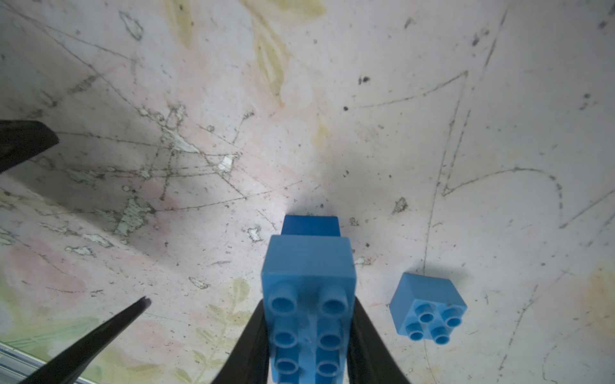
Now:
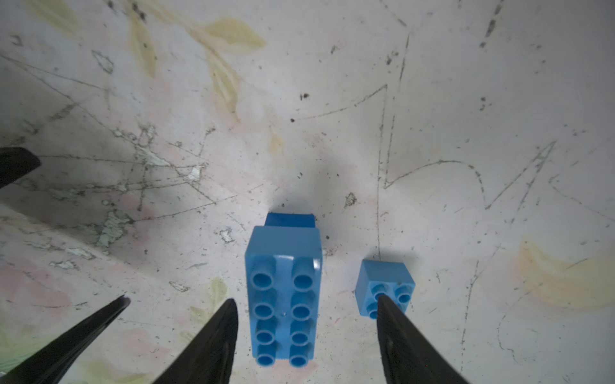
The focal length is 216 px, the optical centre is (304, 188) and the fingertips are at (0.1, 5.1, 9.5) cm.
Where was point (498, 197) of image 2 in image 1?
[578, 215]
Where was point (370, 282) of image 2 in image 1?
[415, 300]
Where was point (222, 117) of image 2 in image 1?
[263, 100]
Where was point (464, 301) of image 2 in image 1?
[511, 326]
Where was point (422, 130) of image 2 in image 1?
[501, 129]
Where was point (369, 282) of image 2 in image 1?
[414, 300]
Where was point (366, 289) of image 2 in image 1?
[409, 307]
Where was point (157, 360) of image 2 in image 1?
[170, 353]
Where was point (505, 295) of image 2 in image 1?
[561, 324]
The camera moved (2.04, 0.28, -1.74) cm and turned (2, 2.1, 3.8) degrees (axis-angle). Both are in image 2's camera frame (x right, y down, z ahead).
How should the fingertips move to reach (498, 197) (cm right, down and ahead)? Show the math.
Match in image 1: (578, 215)
Lens distortion: small
With the camera's turn undone = (578, 215) rotated by (-2, -2.1, -3.8) degrees = (560, 204)
Parallax in x = 560 - 498 = 62 px
Pixels from centre = 560 - 304 = 256 px
Depth = (focal length * move right - pixels from centre * move ahead) / parallax = (216 * 2.04 - 256 * (-1.74)) / 62 = (440.64 - (-445.44)) / 62 = 886.08 / 62 = 14.3 cm
Right of the camera = (x - centre x) * depth / focal length = (498 - 304) * 14.3 / 216 = 12.8 cm
Down from the camera = (y - centre y) * depth / focal length = (197 - 188) * 14.3 / 216 = 0.6 cm
Offset = (right, down, depth) - fingertips = (12.8, 0.6, 14.3) - (0.1, 5.1, 9.5) = (12.7, -4.5, 4.8) cm
If I closed now, would that point be between the fingertips? no
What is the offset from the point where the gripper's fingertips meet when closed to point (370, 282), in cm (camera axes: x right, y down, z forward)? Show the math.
Match in image 1: (415, 300)
Lens distortion: small
With the camera's turn undone = (415, 300) rotated by (-2, -2.1, -3.8) degrees = (414, 300)
Parallax in x = 414 - 370 = 44 px
Pixels from centre = 414 - 304 = 110 px
Depth = (focal length * move right - pixels from centre * move ahead) / parallax = (216 * 2.04 - 110 * (-1.74)) / 44 = (440.64 - (-191.4)) / 44 = 632.04 / 44 = 14.4 cm
Right of the camera: about 4.4 cm
Down from the camera: about 5.9 cm
Offset = (right, down, depth) - fingertips = (4.4, 5.9, 14.4) - (0.1, 5.1, 9.5) = (4.3, 0.8, 4.9) cm
If I closed now, would that point be between the fingertips? no
